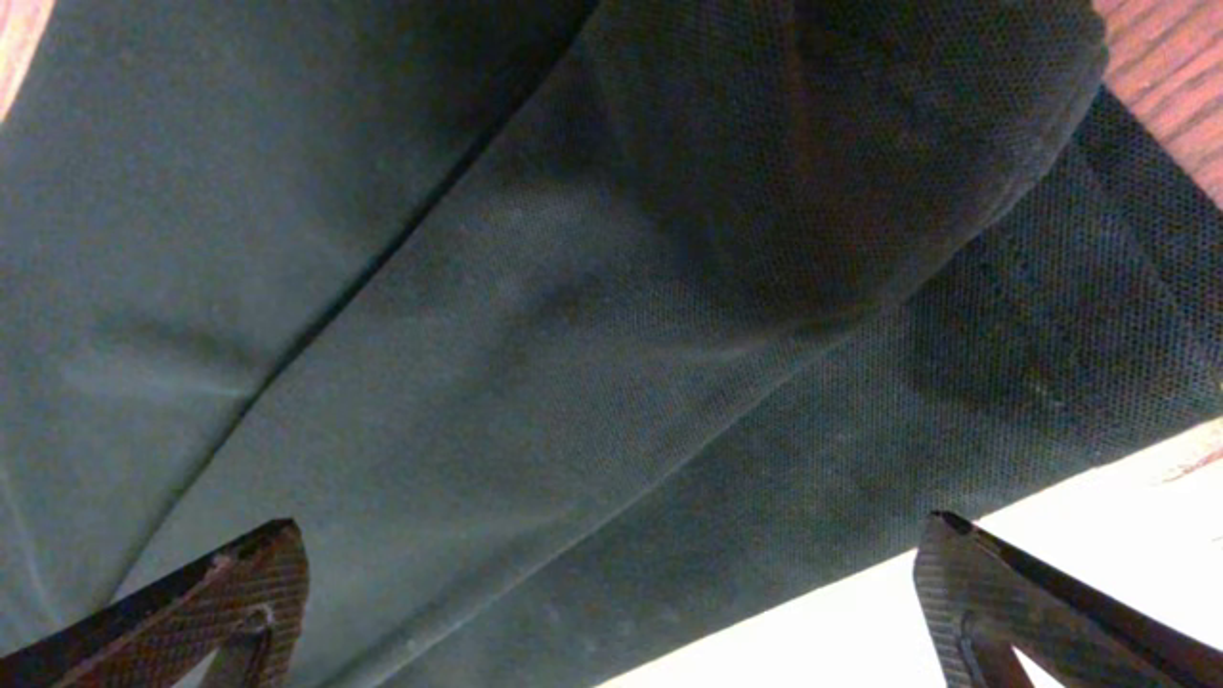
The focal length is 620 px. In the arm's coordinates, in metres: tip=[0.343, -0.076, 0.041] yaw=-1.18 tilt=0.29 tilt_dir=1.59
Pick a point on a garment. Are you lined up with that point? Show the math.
Garment: at (486, 287)
Where the gripper would land: (668, 420)
Offset right in the image ≈ -0.044 m
Offset up in the image ≈ 0.029 m
Image right, in the arm's axes = (cos(yaw), sin(yaw)) = (cos(-1.18), sin(-1.18)) = (0.381, -0.925)
Image up, in the arm's axes = (-sin(yaw), cos(yaw)) = (0.925, 0.381)
Move = offset right · image right + offset up · image up = -0.044 · (0.381, -0.925) + 0.029 · (0.925, 0.381) = (0.010, 0.052) m
Goal = tip + move = (0.343, -0.076) + (0.010, 0.052) = (0.353, -0.024) m
Distance to move = √(0.010² + 0.052²) = 0.053 m
Lined up (within 0.02 m)? 0.053 ≥ 0.02, so no
